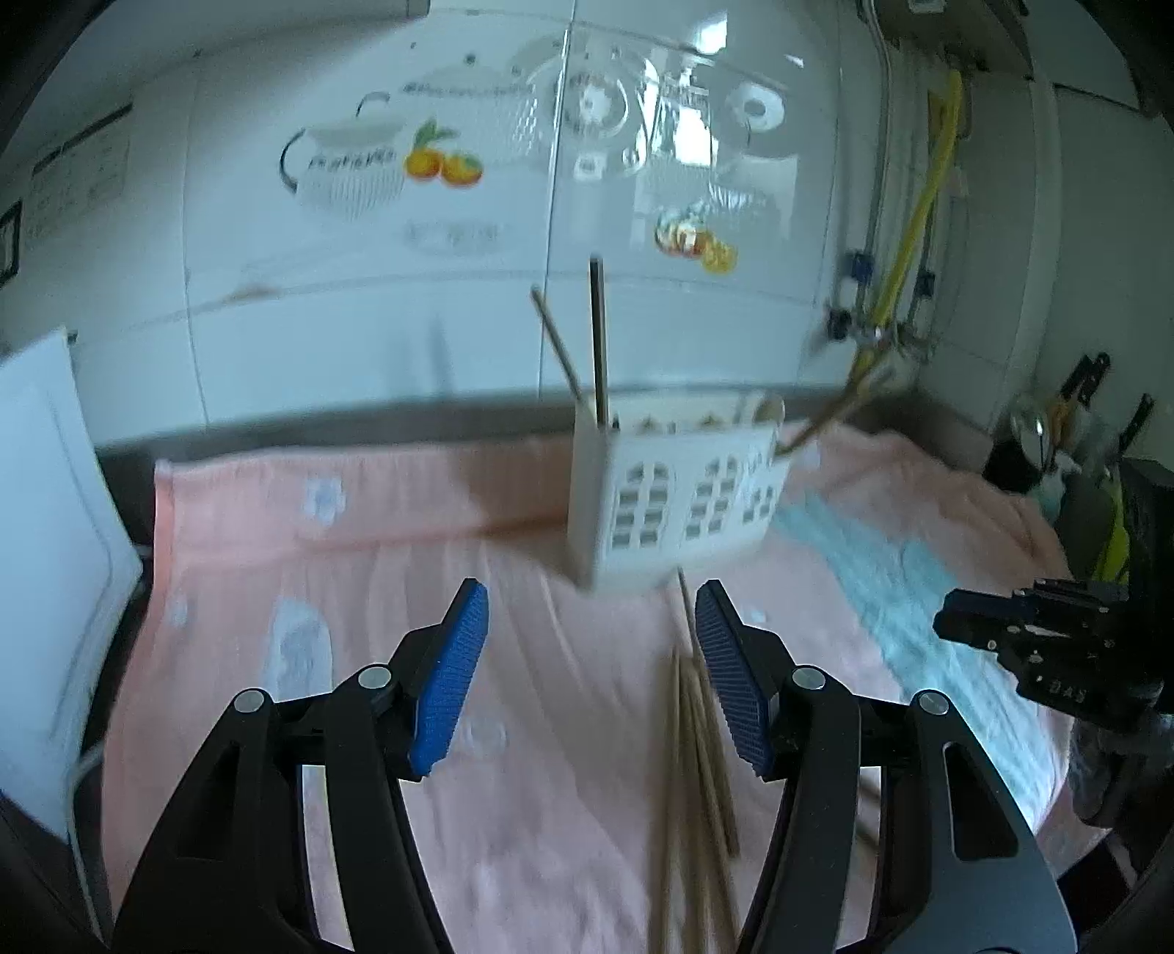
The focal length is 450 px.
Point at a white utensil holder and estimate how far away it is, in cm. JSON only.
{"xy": [682, 485], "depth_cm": 32.3}
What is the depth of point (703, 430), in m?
0.305
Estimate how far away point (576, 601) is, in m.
0.345
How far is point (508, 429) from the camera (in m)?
0.401
